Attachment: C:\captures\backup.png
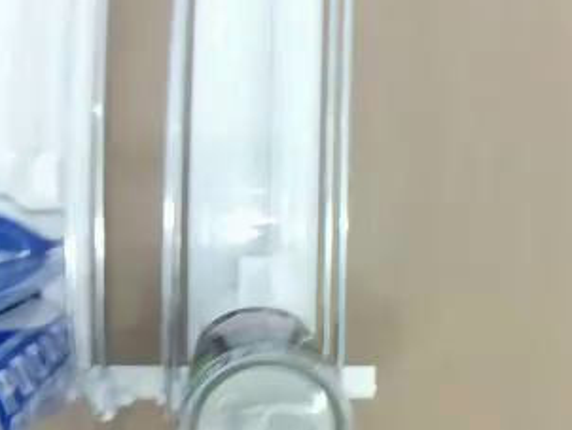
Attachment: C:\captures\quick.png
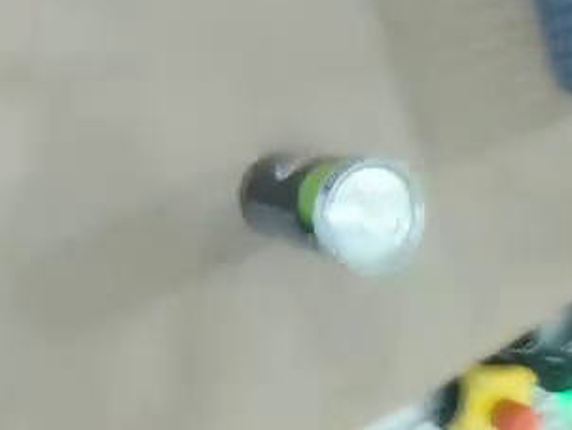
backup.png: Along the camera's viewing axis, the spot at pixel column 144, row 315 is 343 mm out.
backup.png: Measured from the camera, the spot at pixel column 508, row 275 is 362 mm away.
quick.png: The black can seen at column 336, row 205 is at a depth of 324 mm.
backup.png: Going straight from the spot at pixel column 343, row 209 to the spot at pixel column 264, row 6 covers 114 mm.
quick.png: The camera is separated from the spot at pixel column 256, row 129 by 442 mm.
